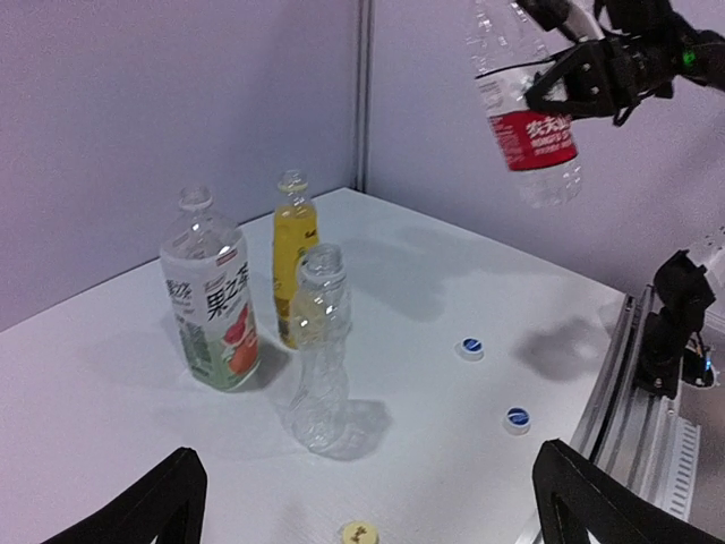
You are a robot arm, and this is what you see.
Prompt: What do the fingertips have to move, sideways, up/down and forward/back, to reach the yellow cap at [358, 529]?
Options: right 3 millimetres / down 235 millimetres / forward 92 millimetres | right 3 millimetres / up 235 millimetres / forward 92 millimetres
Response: right 3 millimetres / down 235 millimetres / forward 92 millimetres

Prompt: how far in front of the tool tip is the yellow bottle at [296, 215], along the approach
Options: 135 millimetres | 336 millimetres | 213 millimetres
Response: 336 millimetres

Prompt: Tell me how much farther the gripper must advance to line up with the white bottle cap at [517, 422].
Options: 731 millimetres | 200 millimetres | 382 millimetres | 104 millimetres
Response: 200 millimetres

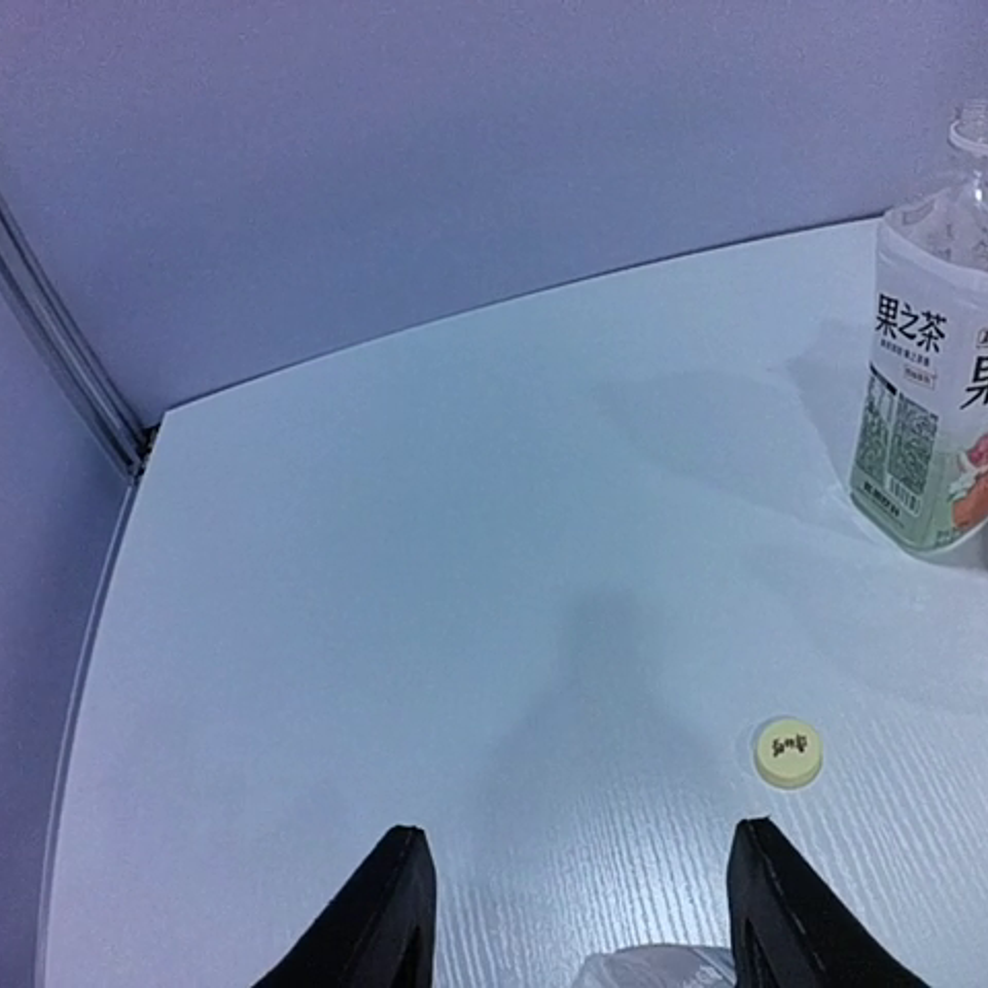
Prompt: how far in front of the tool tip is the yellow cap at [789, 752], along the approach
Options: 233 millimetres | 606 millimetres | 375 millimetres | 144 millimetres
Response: 144 millimetres

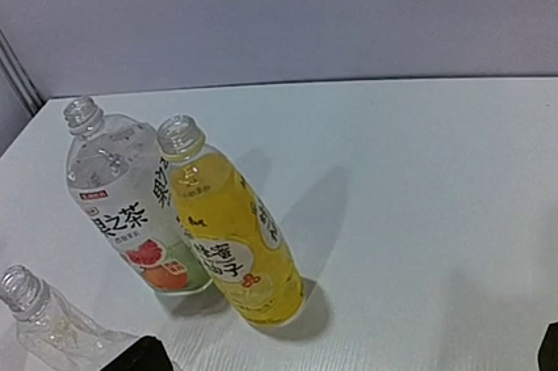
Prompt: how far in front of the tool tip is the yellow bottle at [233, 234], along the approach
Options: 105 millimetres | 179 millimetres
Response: 179 millimetres

